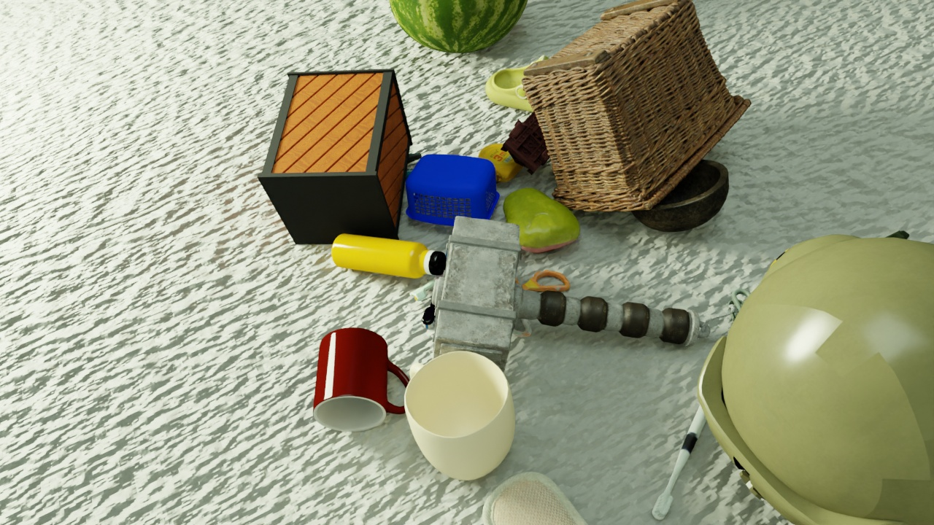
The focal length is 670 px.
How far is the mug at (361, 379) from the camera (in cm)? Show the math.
Opposite edges: (358, 327), (358, 431)
Physical span ≈ 10.9 cm
Apparent span = 431 - 327 = 104 px
Depth = focal length * physical span / apparent span = 670 * 10.9 / 104 = 70.2 cm
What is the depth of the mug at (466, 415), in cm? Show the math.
Opposite edges: (461, 351), (461, 480)
Physical span ≈ 12.4 cm
Apparent span = 480 - 351 = 129 px
Depth = focal length * physical span / apparent span = 670 * 12.4 / 129 = 64.4 cm
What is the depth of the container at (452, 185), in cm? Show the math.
Opposite edges: (406, 193), (499, 194)
Physical span ≈ 12.2 cm
Apparent span = sqrt((499 - 406)^2 + (194 - 193)^2) = 93 px
Depth = focal length * physical span / apparent span = 670 * 12.2 / 93 = 87.9 cm
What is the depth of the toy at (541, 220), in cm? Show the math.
Opposite edges: (506, 220), (578, 220)
Physical span ≈ 9.0 cm
Apparent span = 578 - 506 = 72 px
Depth = focal length * physical span / apparent span = 670 * 9.0 / 72 = 83.8 cm
